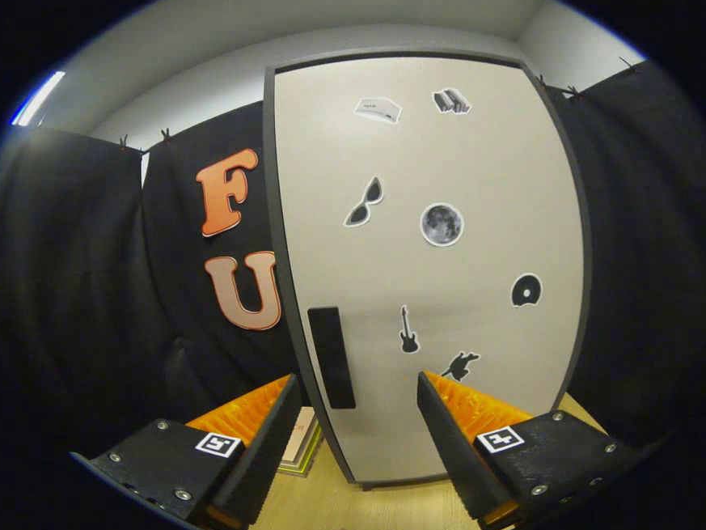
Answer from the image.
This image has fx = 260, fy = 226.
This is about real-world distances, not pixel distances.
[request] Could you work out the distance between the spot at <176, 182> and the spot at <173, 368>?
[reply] around 0.786 metres
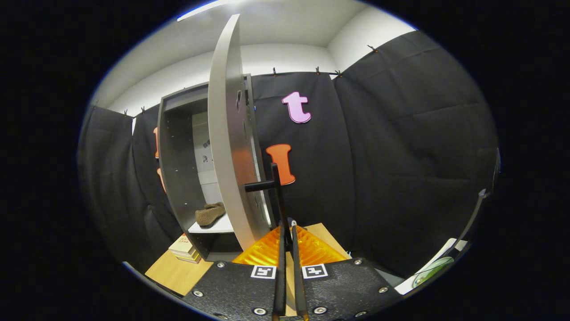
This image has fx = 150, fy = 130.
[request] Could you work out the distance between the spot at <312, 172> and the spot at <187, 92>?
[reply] around 0.806 metres
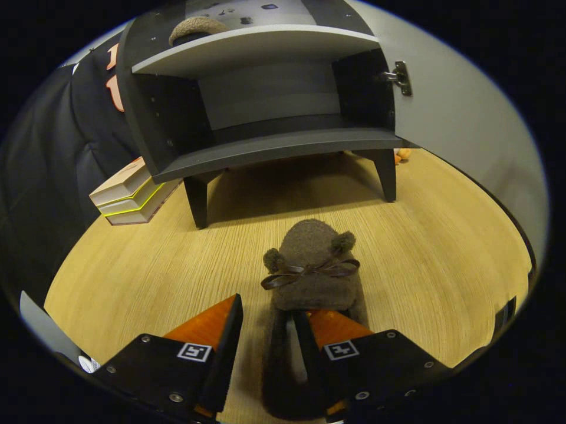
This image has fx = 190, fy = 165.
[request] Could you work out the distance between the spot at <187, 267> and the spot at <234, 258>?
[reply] around 0.065 metres
